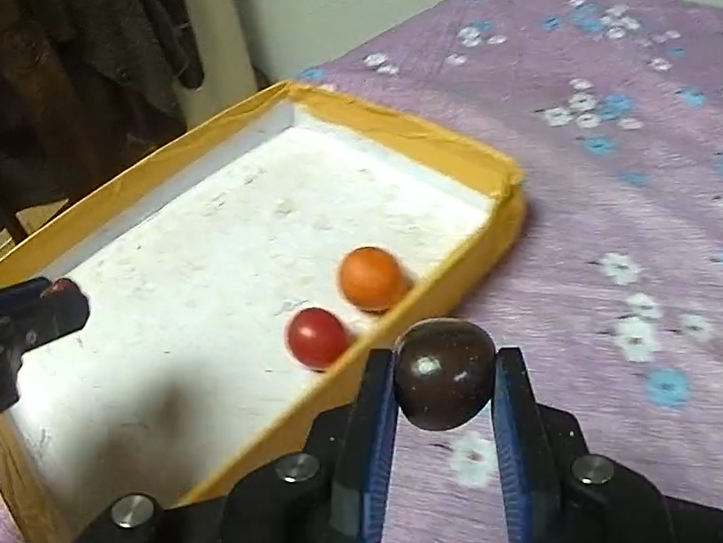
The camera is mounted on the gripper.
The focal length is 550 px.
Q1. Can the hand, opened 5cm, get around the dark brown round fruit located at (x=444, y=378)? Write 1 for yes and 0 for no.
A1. 1

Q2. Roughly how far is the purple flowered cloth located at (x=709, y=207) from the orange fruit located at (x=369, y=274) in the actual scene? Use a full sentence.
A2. The vector from the purple flowered cloth located at (x=709, y=207) to the orange fruit located at (x=369, y=274) has a length of 20.9cm.

